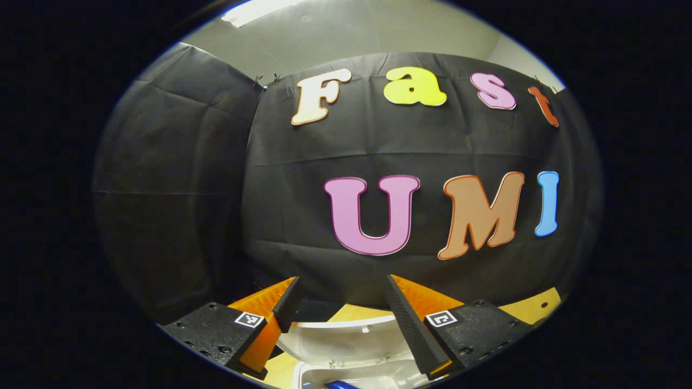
Q: Say which is nearer to the lens: the point at <321, 284> or the point at <467, 186>.
A: point at <467, 186>
Q: does the camera sit more than 20 centimeters from the point at <221, 147>
A: Yes
Q: Which has the larger distance to the camera, the point at <312, 269> or the point at <273, 289>?
A: point at <312, 269>
Q: From where this photo was taken, how far away is the point at <385, 228>? (in cm) Leave out the unit.
A: 49.7
Q: Range to the point at <273, 263>? (in cm) Leave out the unit.
A: 65.0
Q: How far is the point at <385, 228> located from the point at <312, 269>? (in cm) Leave out the unit.
A: 34.1
